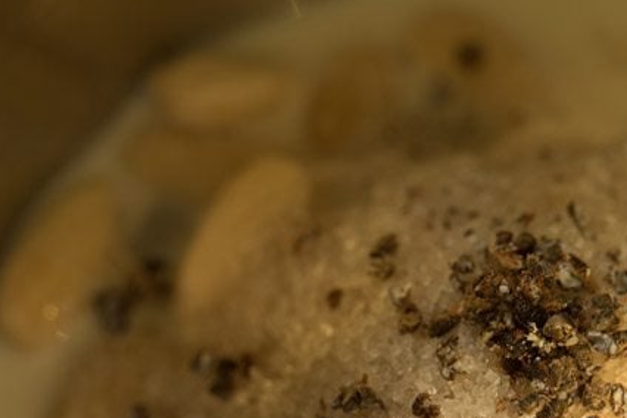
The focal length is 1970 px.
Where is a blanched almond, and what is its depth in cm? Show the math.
Position in the image: (58, 265)
Opposite edges: (11, 339), (109, 189)
Span in pixels = √((109 − 11)² + (339 − 189)²) = 179 px
True span ≈ 2.1 cm
Depth = focal length × true span / span in pixels = 1970 × 2.1 / 179 = 23.1 cm
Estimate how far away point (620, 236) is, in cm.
20.7
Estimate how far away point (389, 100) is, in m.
0.241
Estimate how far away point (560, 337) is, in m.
0.191
